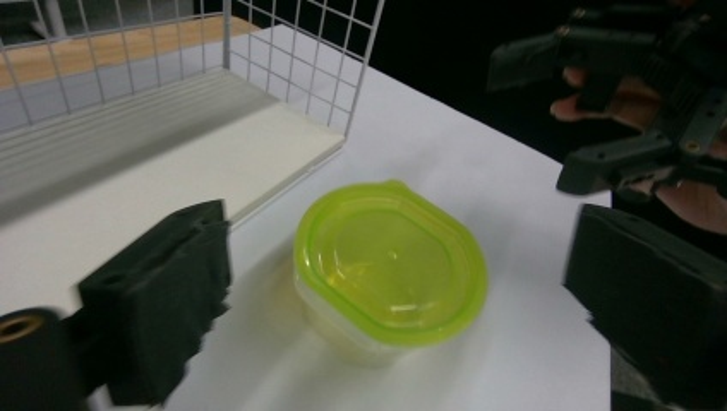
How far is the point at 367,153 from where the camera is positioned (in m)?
0.371

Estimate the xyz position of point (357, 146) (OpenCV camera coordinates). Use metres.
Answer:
(-0.006, -0.060, 0.375)

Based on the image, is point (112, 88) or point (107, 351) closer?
point (107, 351)

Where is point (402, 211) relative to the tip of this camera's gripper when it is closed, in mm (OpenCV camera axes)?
(14, -4, 117)

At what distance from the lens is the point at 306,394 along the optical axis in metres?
0.194

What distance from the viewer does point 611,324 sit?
0.246ft

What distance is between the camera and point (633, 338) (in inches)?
2.76

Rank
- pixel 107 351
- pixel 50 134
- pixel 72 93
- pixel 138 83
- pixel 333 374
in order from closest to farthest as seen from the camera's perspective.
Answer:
1. pixel 107 351
2. pixel 333 374
3. pixel 50 134
4. pixel 72 93
5. pixel 138 83

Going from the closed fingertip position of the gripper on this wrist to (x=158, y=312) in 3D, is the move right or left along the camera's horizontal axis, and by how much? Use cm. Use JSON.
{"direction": "left", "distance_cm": 4.5}

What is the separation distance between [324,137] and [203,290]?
0.916 ft

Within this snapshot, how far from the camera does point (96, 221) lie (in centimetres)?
21.7

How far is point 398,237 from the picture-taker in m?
0.216

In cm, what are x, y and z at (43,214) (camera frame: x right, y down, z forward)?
(-18.3, 0.5, 21.1)

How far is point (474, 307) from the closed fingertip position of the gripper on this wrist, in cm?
9.8

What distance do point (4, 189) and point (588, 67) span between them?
341 mm

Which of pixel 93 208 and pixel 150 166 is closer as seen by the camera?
pixel 93 208

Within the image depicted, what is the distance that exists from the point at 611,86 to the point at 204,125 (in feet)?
0.952

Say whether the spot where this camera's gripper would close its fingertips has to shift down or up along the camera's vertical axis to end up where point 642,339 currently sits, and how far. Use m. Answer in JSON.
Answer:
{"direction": "down", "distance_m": 0.017}

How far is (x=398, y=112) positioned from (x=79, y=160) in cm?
32.0

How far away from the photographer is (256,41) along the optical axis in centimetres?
47.8

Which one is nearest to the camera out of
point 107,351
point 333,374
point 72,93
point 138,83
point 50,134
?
point 107,351

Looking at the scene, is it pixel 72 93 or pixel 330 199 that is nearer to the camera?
pixel 330 199

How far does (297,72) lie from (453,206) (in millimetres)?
254

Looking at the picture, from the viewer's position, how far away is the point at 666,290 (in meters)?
0.065

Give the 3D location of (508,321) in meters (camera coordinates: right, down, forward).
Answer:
(0.103, 0.082, 0.265)

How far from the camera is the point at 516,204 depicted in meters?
0.376

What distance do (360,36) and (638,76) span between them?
64.1 cm
